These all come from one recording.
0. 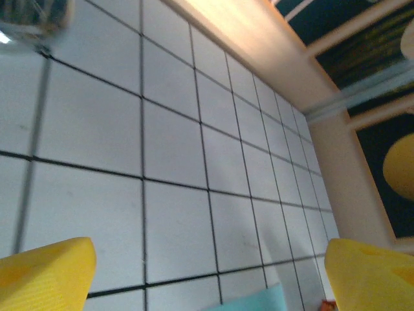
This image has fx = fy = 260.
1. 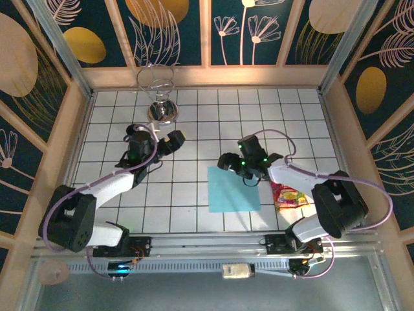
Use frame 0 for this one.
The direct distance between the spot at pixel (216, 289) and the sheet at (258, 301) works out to 8.5 cm.
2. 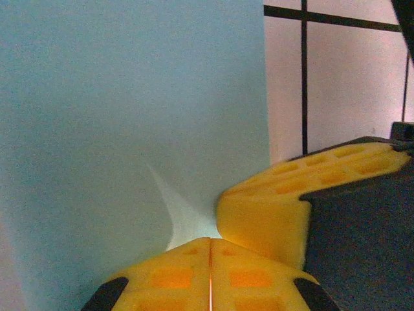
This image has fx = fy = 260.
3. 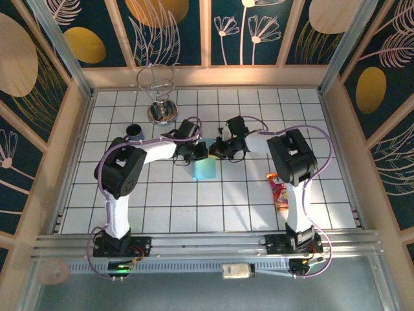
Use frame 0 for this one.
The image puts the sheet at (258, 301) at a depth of 33.2 cm.
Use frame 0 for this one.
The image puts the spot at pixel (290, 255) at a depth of 43.5 cm.
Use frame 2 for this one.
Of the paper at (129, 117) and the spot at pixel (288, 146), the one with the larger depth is the spot at pixel (288, 146).
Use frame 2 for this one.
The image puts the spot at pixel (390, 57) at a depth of 15.4 cm.
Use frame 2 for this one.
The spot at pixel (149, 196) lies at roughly 8.7 cm from the camera.
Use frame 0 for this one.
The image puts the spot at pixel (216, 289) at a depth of 28.5 cm.
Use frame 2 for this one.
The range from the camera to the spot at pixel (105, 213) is 8.0 cm.
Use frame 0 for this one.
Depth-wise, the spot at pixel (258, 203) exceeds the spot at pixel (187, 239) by 13.7 cm.
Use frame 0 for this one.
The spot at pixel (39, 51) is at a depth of 22.5 cm.
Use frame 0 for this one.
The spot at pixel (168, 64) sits 36.1 cm from the camera.
